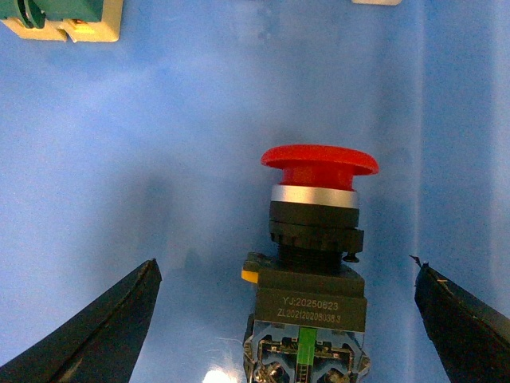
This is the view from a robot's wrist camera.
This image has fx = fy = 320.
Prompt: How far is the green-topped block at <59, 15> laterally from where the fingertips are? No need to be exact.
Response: Left by 3 inches

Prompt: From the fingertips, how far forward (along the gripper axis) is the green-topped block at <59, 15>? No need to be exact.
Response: Approx. 2 inches

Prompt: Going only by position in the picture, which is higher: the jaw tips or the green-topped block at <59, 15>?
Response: The green-topped block at <59, 15>

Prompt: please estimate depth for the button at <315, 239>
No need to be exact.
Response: Approx. 4 inches

